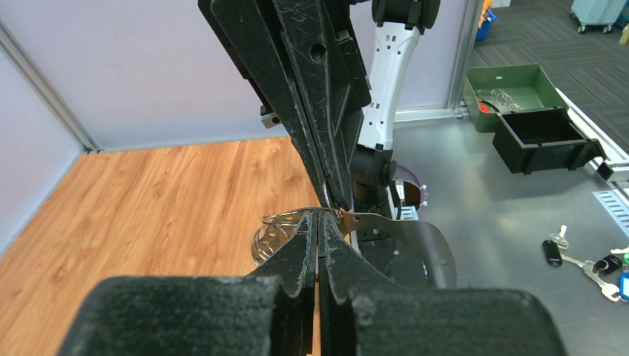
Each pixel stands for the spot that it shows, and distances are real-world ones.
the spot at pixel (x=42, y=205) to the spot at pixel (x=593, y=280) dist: 43 in
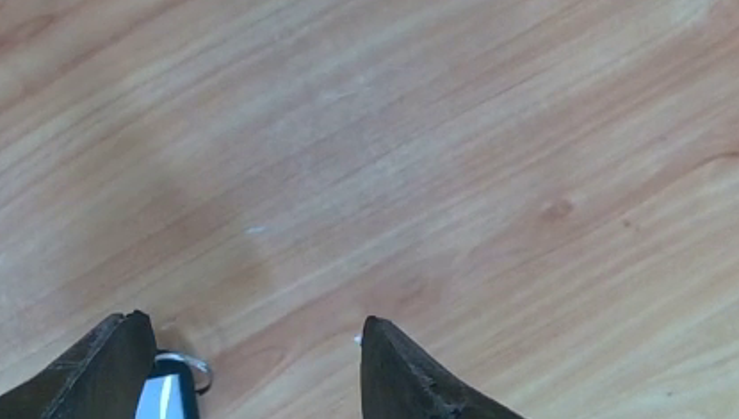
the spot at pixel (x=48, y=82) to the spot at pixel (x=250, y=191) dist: 2 in
